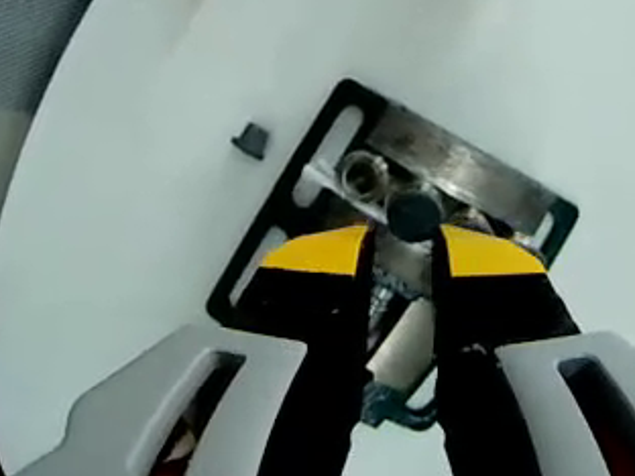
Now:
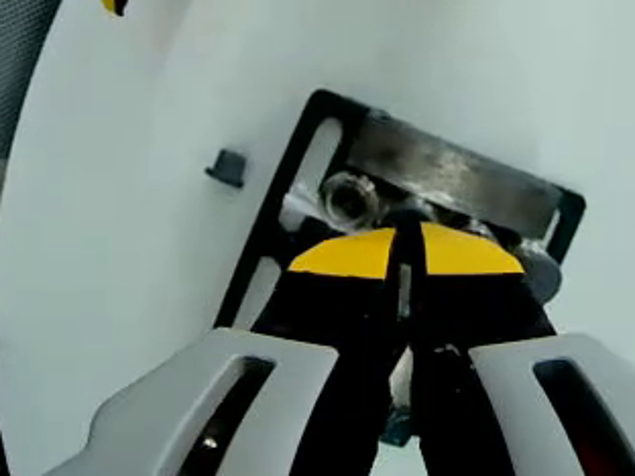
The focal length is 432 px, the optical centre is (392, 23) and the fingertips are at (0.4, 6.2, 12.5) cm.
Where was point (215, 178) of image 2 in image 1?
[239, 148]
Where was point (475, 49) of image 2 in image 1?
[489, 59]
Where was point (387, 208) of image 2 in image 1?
[395, 188]
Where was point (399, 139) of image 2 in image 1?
[415, 129]
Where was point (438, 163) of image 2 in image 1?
[448, 154]
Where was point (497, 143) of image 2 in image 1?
[502, 145]
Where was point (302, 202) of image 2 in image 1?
[319, 174]
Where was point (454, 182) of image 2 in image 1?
[460, 173]
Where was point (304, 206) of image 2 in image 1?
[321, 178]
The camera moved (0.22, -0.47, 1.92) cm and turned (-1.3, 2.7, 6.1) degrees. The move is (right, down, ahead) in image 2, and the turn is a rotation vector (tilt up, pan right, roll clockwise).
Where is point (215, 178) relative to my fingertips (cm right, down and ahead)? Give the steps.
In image 1: (239, 148)
Lens distortion: too large to triangulate
Depth by eye ~ 17.9 cm
Right of the camera ~ -8.2 cm
Down from the camera ~ 7.2 cm
Offset = (right, down, depth) - fingertips = (-8.2, 7.2, 17.9) - (0.4, 6.2, 12.5) = (-8.6, 1.0, 5.4) cm
Between the fingers? no
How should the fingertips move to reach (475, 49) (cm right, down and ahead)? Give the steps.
In image 1: (489, 59)
Lens distortion: small
Corrected for the turn = (489, 59) rotated by (1.3, -2.7, -6.1) degrees = (470, 40)
Shift in y = 40 - 49 = -9 px, too small to triangulate
Depth by eye ~ 20.1 cm
Right of the camera = (x - centre x) * depth / focal length = (475 - 392) * 20.1 / 432 = 3.9 cm
Down from the camera = (y - centre y) * depth / focal length = (49 - 23) * 20.1 / 432 = 1.2 cm
Offset = (right, down, depth) - fingertips = (3.9, 1.2, 20.1) - (0.4, 6.2, 12.5) = (3.5, -5.0, 7.6) cm
Between the fingers? no
